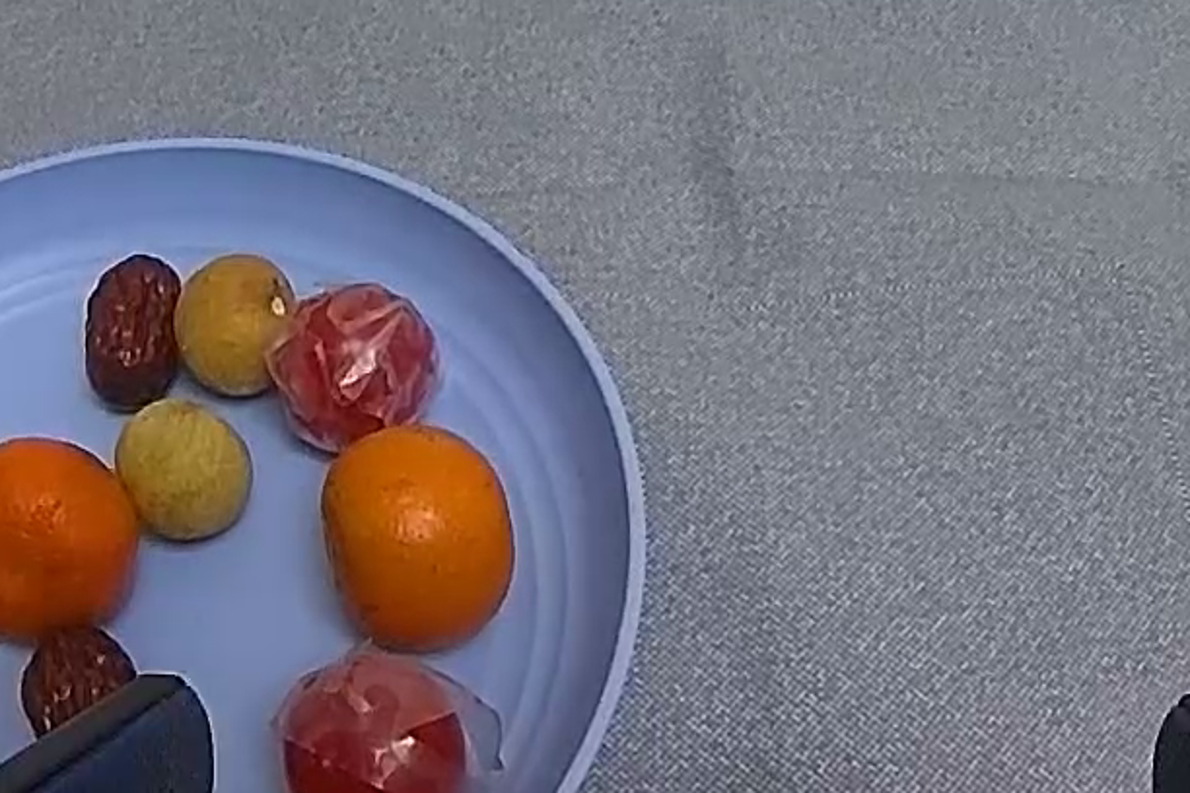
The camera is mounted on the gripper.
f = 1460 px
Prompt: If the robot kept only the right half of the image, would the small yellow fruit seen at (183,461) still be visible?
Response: no

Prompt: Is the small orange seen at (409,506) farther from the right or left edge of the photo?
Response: right

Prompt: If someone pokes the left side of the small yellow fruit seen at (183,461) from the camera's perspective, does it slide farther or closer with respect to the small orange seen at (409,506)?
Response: closer

